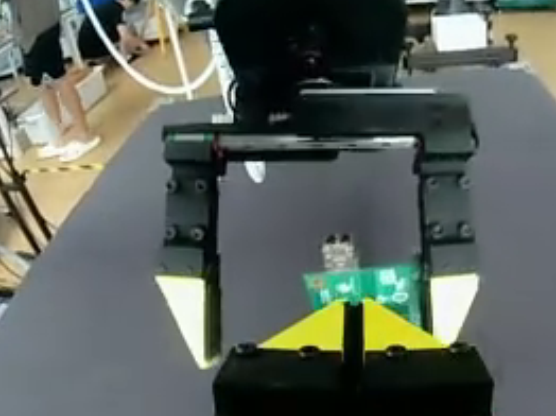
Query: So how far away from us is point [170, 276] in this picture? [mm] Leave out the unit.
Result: 180
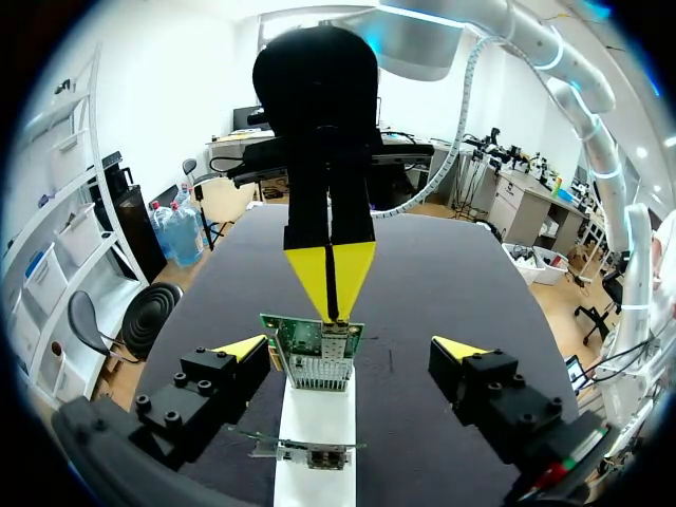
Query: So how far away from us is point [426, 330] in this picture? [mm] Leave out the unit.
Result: 298
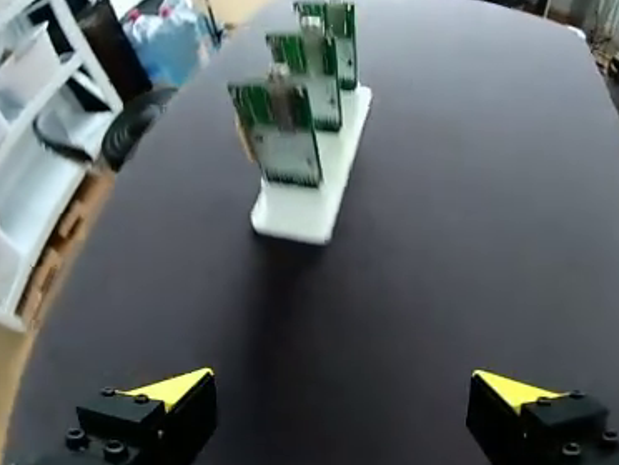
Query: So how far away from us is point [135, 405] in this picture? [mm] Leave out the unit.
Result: 69
